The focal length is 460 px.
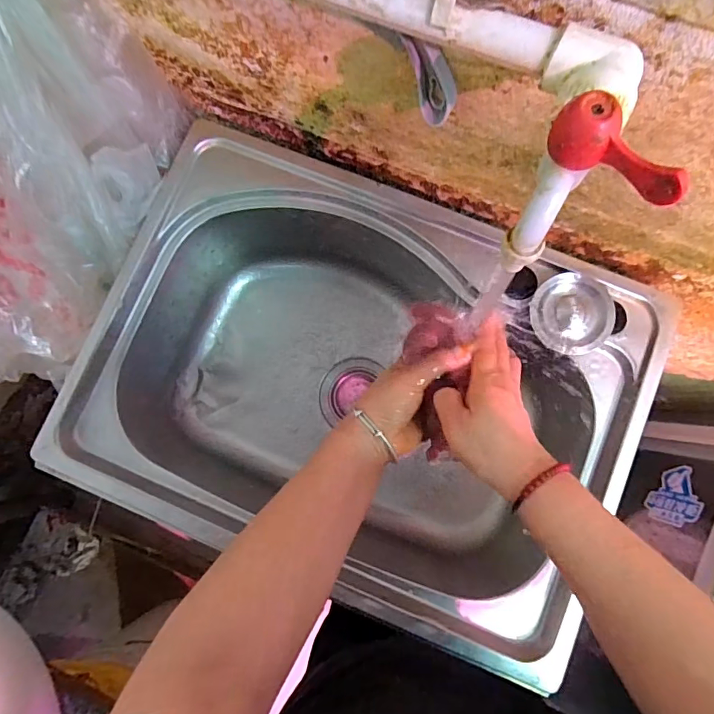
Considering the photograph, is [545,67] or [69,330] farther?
[69,330]

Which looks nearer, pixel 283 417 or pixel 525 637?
pixel 525 637

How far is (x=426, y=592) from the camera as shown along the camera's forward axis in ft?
1.55

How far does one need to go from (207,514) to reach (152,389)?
0.612ft

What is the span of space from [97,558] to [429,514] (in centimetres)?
90.3

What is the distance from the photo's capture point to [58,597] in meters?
1.05

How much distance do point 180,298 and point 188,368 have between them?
0.11 meters

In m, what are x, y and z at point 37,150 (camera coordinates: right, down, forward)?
(-0.292, -0.189, 0.418)

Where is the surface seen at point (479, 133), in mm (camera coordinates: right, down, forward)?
(111, -202, 414)

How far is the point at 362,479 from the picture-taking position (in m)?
0.39

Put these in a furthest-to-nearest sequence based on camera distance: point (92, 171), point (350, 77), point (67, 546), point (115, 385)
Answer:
point (67, 546) > point (115, 385) > point (92, 171) > point (350, 77)

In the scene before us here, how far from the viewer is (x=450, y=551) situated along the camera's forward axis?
1.795 ft

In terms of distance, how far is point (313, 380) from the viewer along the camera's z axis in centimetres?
65.7

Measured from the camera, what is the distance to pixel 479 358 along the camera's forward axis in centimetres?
40.1

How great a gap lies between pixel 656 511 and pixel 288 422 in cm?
59.6

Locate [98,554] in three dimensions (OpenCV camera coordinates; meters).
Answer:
(-0.612, 0.468, 1.081)

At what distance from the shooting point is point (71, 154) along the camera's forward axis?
44.1 centimetres

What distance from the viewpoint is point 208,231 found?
1.817ft

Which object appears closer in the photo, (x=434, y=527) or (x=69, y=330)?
(x=69, y=330)

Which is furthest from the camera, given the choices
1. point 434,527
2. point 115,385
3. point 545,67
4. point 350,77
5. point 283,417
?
point 283,417

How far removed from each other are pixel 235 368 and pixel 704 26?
1.911ft

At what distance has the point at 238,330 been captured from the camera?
2.165 ft

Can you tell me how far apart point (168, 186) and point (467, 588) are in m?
0.56
